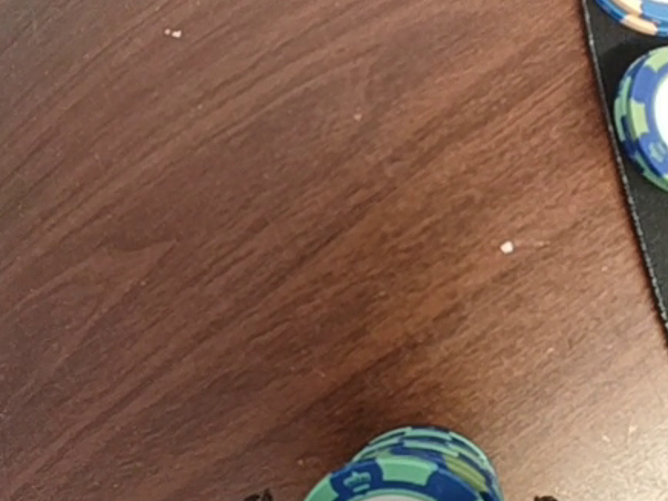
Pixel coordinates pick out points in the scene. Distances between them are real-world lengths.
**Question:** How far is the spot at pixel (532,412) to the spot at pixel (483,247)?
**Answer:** Best guess: 0.043 m.

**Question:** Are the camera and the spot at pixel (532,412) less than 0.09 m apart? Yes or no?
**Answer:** No

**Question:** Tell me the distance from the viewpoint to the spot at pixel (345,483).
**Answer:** Close to 0.088 m.

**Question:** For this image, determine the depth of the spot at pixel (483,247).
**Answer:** 0.120 m, roughly.

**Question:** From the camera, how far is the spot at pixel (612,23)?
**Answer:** Its depth is about 0.115 m.

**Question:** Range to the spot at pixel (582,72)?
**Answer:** Looks like 0.119 m.

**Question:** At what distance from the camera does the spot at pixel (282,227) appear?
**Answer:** It's roughly 0.129 m from the lens.

